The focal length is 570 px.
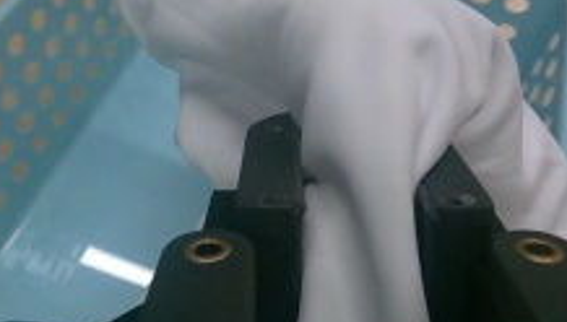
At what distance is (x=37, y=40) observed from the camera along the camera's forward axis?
233mm

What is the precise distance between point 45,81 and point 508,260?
22.3 centimetres

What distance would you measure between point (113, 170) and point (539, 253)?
0.23m

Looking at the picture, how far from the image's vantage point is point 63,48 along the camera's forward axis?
0.25 metres

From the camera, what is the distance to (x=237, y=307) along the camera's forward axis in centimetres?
6.2

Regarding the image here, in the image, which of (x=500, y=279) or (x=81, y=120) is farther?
(x=81, y=120)

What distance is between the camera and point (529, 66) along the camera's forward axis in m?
0.24

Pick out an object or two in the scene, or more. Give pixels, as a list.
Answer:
- white cloth [355,74]

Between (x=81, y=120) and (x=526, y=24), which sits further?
(x=81, y=120)

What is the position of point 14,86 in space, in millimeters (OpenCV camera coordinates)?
(-108, -30, 228)

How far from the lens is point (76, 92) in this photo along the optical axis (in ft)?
0.88

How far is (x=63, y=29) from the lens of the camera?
9.69 inches

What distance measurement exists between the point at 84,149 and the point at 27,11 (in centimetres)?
7.6

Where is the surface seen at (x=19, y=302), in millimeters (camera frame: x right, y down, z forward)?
(-108, 58, 238)

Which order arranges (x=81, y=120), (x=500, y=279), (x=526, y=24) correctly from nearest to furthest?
(x=500, y=279)
(x=526, y=24)
(x=81, y=120)

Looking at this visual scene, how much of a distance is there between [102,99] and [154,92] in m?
0.03

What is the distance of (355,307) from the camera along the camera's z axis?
0.07 m

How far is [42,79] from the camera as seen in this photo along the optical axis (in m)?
0.24
